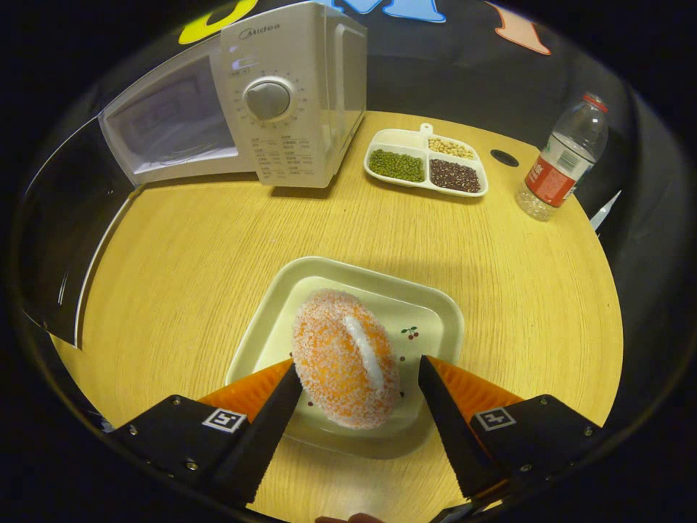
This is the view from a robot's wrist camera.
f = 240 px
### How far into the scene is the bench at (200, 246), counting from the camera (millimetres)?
212 mm

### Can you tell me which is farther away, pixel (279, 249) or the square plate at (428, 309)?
pixel (279, 249)

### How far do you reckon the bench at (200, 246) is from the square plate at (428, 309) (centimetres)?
23.5 cm

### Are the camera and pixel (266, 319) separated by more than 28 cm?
no

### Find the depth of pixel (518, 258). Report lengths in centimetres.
19.0 cm

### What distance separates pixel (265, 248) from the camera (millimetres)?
208 mm

